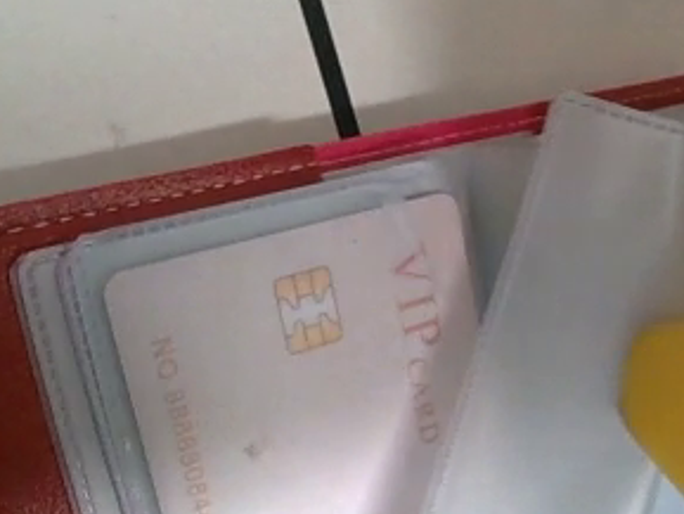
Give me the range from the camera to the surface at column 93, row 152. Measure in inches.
Depth: 5.3 in.
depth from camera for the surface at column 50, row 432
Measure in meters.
Around 0.124 m.
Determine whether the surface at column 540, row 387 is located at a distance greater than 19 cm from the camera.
No
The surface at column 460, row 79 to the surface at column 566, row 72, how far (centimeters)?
Estimated: 2.5 cm.
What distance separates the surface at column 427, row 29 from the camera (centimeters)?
It's 16.0 cm away.
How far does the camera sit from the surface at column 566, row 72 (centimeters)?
17.6 cm from the camera.
